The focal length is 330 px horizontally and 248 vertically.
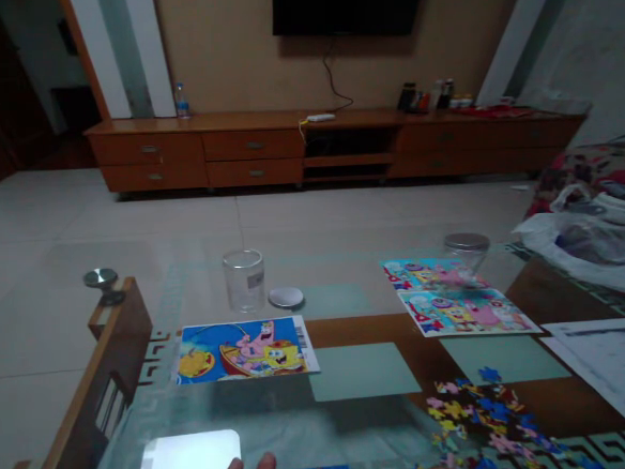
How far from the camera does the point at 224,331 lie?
1.417ft

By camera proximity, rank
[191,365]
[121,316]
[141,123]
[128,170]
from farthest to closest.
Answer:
1. [141,123]
2. [128,170]
3. [121,316]
4. [191,365]

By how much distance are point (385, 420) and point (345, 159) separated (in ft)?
4.919

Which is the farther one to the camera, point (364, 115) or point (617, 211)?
point (364, 115)

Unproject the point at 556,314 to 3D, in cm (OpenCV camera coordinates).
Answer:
(44.9, 19.8, 69.1)

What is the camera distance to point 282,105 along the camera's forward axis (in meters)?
1.774

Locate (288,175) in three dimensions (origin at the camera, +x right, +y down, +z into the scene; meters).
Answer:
(-0.128, -0.393, 1.689)

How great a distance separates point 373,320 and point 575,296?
1.574 feet

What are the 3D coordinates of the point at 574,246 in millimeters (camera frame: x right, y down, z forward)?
(440, 28, 634)

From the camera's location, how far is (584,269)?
59.7 centimetres

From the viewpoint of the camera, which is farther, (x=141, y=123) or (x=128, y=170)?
(x=141, y=123)

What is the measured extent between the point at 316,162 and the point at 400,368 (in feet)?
4.766

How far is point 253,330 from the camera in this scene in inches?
17.30

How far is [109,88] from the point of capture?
4.983 feet

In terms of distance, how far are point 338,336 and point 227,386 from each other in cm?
45.7

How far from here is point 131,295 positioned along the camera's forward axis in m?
0.603

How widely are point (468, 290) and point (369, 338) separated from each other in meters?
0.398

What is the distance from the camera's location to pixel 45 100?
2.284 metres

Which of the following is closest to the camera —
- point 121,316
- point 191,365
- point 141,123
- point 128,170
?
point 191,365

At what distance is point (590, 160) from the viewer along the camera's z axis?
103.9cm

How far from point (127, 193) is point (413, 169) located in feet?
4.906

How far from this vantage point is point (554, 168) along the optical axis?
3.770ft

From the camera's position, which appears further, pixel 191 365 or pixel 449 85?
pixel 449 85
